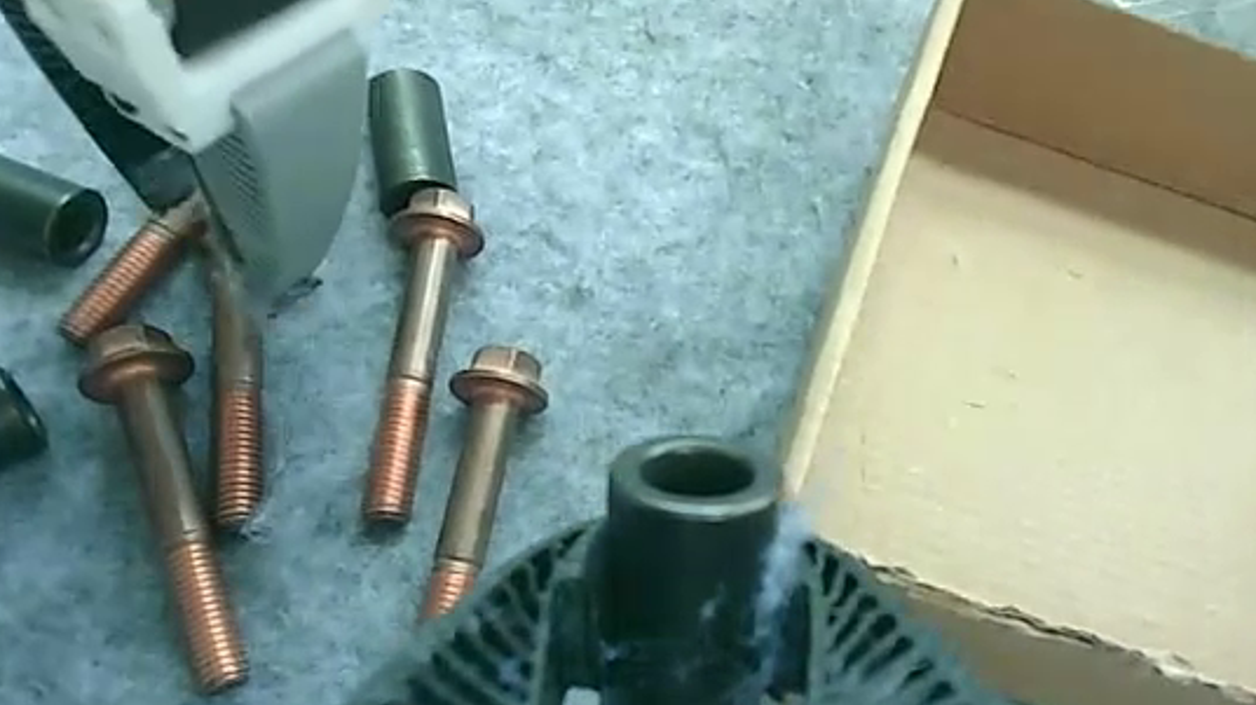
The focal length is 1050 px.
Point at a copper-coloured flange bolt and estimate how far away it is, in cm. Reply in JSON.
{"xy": [432, 228], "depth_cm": 23.4}
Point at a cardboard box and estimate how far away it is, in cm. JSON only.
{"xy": [1130, 411], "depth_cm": 25.3}
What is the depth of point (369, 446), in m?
0.221
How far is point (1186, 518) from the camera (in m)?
0.241
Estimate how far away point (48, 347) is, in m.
0.221
